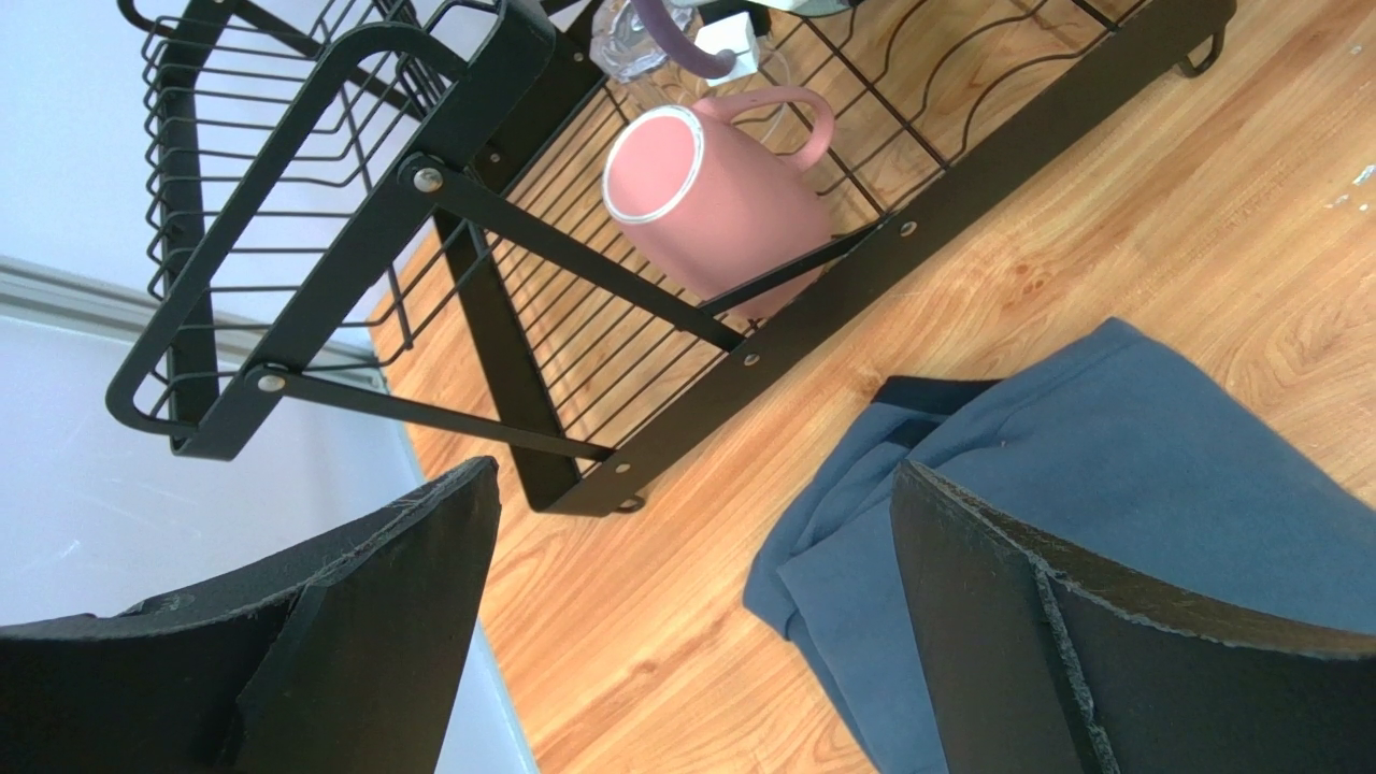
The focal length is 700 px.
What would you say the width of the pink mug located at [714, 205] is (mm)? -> 83mm
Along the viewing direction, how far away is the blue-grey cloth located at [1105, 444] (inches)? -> 10.5in
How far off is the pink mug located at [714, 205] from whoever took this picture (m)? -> 0.309m
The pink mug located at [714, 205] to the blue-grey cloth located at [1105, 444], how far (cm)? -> 18.6cm
